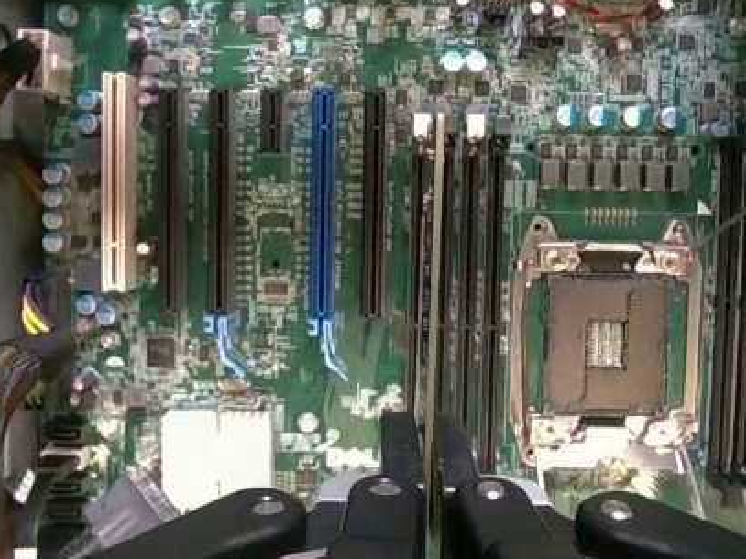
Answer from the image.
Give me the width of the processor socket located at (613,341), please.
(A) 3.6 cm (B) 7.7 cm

(B)

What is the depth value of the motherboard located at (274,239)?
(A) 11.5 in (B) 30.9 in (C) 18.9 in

(A)

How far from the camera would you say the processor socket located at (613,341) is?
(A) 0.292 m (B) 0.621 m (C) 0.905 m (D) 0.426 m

(A)

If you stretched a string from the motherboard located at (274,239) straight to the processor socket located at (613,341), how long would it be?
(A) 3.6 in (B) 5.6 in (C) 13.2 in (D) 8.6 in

(B)

